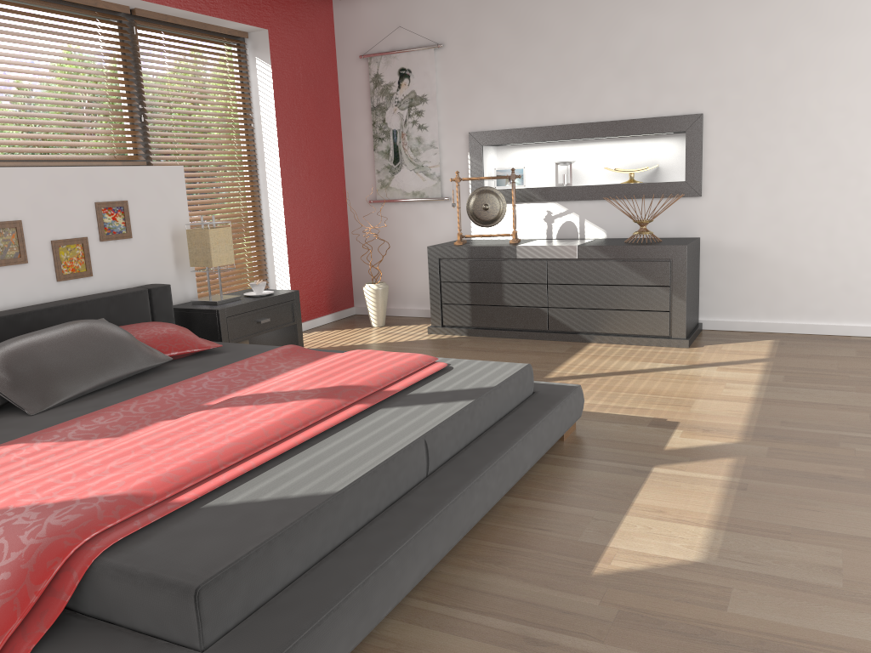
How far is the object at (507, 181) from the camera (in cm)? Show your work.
Edge pixels: (495, 174), (524, 174)
True span ≈ 20.8 cm
Span in pixels = 524 - 495 = 29 px
Focal length ≈ 750 px
Distance = focal length × true span / span in pixels = 750 × 20.8 / 29 = 537.9 cm
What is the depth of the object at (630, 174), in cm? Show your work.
Edge pixels: (605, 169), (658, 166)
True span ≈ 35.9 cm
Span in pixels = √((658 - 605)² + (169 - 166)²) = 53 px
Distance = focal length × true span / span in pixels = 750 × 35.9 / 53 = 508.0 cm
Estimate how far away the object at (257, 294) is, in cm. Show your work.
Edge pixels: (242, 294), (274, 292)
True span ≈ 19.0 cm
Span in pixels = √((274 - 242)² + (294 - 292)²) = 32 px
Distance = focal length × true span / span in pixels = 750 × 19.0 / 32 = 445.3 cm
